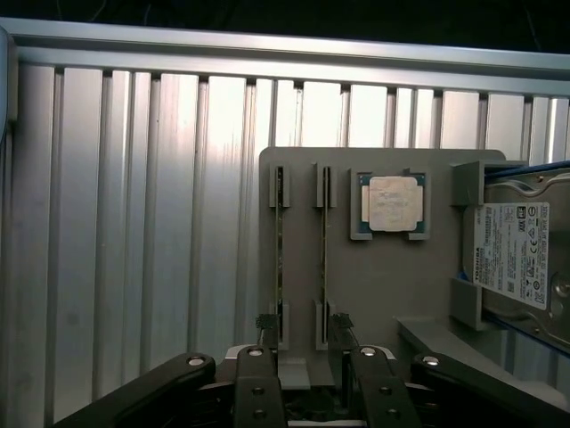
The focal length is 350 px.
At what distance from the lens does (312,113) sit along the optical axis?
0.29 m

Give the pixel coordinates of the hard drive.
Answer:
(517,253)

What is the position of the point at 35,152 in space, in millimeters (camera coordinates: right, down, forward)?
(-207, -55, 289)

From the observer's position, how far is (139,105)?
29.1 cm

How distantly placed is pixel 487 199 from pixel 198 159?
0.743 ft

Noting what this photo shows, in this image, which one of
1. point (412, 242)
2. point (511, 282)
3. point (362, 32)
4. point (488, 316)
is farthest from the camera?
point (362, 32)

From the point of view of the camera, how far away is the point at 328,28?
42.94 inches

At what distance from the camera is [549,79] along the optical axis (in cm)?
30.1

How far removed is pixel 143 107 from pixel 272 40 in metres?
0.12

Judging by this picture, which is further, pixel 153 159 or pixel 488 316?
pixel 153 159

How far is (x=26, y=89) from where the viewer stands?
0.941 feet

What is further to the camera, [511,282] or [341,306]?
[341,306]

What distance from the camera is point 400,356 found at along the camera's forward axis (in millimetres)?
292

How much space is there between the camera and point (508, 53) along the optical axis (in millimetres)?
296

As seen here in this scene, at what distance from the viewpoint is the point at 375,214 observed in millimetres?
277

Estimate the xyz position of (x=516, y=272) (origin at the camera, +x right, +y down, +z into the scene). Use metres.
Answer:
(0.148, 0.034, 0.221)

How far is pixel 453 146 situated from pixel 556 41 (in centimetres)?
124.4

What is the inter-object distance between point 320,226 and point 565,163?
6.43 inches
